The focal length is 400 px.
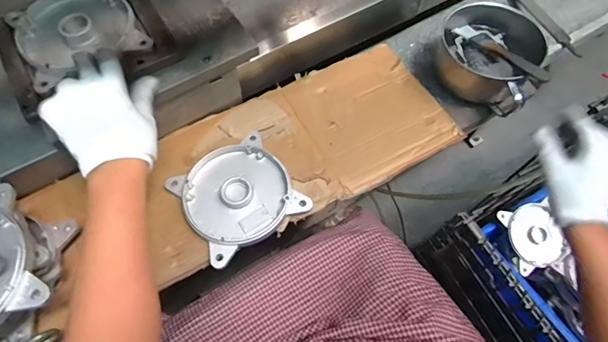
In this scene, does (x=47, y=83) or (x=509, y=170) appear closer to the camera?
(x=47, y=83)

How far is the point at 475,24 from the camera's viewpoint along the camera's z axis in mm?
645

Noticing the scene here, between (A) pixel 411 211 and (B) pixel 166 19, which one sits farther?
(A) pixel 411 211

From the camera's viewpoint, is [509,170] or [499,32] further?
[509,170]

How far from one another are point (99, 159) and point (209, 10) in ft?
0.915

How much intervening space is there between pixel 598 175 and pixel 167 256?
0.532 metres

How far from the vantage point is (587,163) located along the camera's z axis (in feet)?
1.544

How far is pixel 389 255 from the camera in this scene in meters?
0.691

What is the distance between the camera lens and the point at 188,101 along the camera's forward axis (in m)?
0.564

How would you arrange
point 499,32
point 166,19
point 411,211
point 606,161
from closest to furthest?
point 606,161
point 166,19
point 499,32
point 411,211

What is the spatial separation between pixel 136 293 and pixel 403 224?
3.711 ft

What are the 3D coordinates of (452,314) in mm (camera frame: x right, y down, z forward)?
(225, 217, 602)

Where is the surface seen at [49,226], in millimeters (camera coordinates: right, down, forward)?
(-313, 68, 490)

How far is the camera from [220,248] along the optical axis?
498 mm

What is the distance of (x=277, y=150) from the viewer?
0.578 metres

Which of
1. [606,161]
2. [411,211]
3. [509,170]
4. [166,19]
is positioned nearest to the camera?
[606,161]

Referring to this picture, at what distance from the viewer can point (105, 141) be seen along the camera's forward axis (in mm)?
421

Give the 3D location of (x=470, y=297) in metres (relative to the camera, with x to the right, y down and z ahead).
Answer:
(0.409, 0.310, 0.979)

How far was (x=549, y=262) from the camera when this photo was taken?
0.906 meters

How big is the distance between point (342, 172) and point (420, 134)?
0.451 ft

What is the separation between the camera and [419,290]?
2.057ft

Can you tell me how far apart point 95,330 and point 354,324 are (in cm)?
36.8

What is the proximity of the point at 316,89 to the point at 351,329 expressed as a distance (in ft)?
1.191
